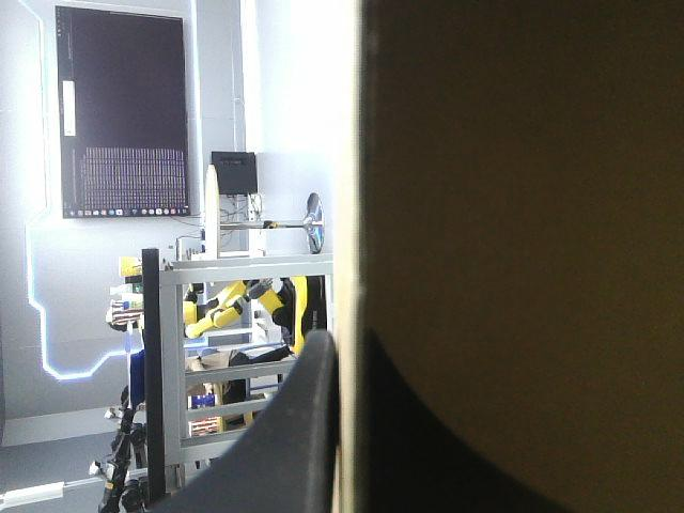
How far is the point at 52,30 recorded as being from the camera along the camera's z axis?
4.622 metres

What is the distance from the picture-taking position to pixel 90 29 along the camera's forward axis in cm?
472.5

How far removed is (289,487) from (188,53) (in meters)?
5.303

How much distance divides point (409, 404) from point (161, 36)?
5.375 meters

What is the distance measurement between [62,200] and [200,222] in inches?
44.06

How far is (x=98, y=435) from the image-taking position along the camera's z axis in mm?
4214

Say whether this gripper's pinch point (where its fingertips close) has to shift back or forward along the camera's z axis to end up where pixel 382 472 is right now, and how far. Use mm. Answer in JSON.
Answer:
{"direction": "back", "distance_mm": 54}

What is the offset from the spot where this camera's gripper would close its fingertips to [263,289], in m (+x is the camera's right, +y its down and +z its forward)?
(-0.352, 0.248, 2.379)

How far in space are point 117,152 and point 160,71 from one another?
0.857 metres

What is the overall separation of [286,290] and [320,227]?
0.777 m

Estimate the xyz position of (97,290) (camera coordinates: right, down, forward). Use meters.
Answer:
(-1.990, 0.499, 4.423)

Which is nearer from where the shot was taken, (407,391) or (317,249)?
(407,391)

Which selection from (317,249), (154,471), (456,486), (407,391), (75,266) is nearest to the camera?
(456,486)

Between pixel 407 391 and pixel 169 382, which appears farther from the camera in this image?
pixel 169 382

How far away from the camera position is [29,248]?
433.3 cm

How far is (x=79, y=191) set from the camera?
4499 mm

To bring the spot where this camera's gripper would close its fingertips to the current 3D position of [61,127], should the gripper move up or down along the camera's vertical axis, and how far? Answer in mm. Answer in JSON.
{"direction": "up", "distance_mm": 904}

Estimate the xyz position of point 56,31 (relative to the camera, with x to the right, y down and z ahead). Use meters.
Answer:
(-2.439, -1.726, 4.632)

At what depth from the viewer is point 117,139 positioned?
182.72 inches

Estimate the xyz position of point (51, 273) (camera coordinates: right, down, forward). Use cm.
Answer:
(-232.7, 35.0, 434.7)

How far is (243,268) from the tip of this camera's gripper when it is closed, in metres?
1.536

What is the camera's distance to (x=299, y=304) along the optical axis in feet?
7.708

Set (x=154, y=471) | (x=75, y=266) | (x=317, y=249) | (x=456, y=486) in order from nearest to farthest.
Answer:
(x=456, y=486) → (x=154, y=471) → (x=317, y=249) → (x=75, y=266)

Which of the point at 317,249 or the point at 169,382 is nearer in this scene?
the point at 169,382

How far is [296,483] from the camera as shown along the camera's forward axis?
0.208 feet

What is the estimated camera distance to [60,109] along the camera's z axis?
454.2 centimetres

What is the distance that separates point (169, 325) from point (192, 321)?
156.0 cm
